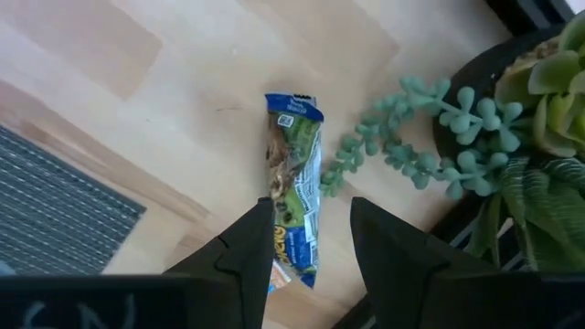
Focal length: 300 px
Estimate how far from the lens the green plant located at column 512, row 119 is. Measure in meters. Approximately 0.136 m.
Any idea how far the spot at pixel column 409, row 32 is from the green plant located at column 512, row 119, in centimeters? Approximately 8.1 cm.
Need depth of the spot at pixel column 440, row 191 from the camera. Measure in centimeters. Approximately 22.2 cm.
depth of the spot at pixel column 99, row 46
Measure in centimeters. Approximately 16.7 cm.
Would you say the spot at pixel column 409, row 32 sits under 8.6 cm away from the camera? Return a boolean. False
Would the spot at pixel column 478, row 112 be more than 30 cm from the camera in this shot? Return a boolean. False
